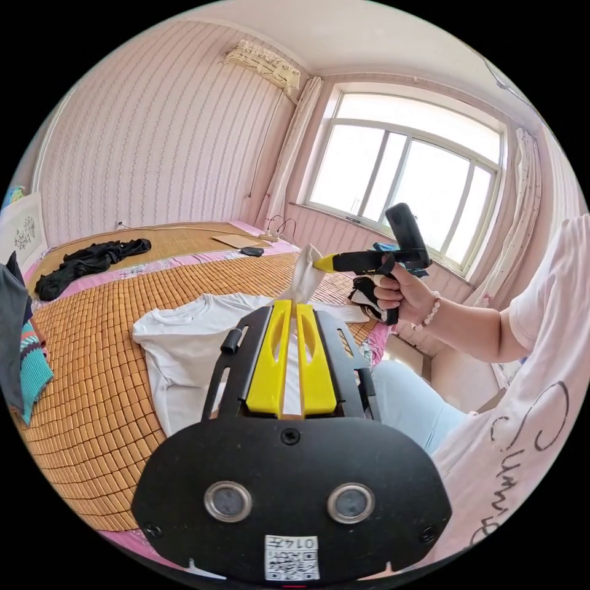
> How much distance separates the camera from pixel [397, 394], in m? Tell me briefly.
In camera coordinates, pixel [397, 394] has a depth of 0.425 m.
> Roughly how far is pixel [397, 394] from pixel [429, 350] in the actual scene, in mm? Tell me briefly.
Measured in 3D, the distance from pixel [397, 394] to pixel [429, 350] is 1811 mm.
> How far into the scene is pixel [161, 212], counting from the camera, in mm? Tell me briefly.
Pixel [161, 212] is at a depth of 1311 mm.
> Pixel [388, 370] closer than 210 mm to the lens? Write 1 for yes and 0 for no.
0
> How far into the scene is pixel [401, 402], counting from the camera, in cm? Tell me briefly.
Along the camera's viewing axis, pixel [401, 402] is 39.6 cm out.
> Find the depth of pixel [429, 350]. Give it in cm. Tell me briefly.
Pixel [429, 350] lies at roughly 166.1 cm from the camera.
